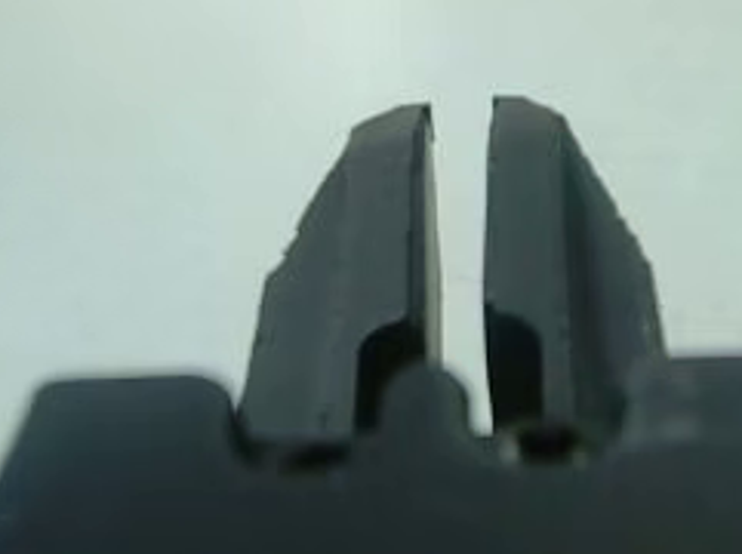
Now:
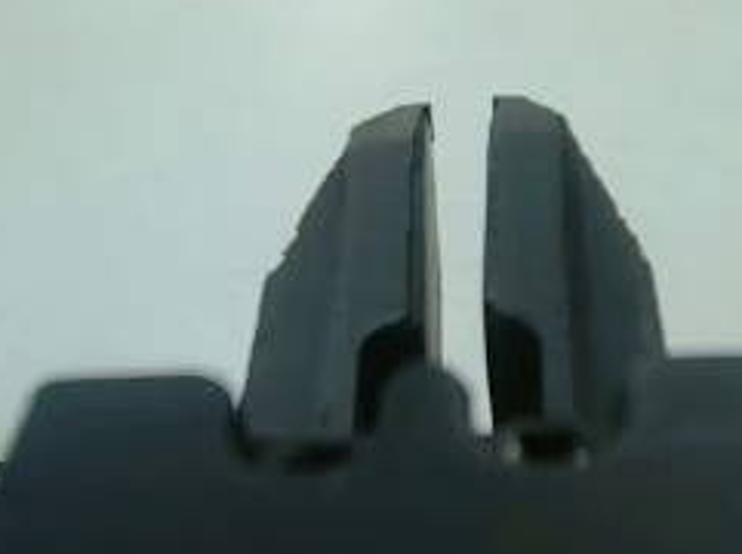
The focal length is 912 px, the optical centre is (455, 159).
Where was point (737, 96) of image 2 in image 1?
[715, 95]
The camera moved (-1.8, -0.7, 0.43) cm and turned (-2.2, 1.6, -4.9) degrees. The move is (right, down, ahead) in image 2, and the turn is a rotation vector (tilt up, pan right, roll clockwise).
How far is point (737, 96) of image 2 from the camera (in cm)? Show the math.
Match in image 1: (715, 95)
Lens distortion: small
With the camera's turn undone = (715, 95) rotated by (2.2, -1.6, 4.9) degrees = (694, 82)
Parallax in x = 694 − 737 = -43 px
Pixels from centre = 694 − 455 = 239 px
Depth = (focal length × move right − pixels from centre × move ahead) ÷ parallax = (912 × (-1.8) − 239 × 0.43) ÷ (-43) = (-1641.6 − 102.77) ÷ (-43) = -1744.37 ÷ (-43) = 40.6 cm
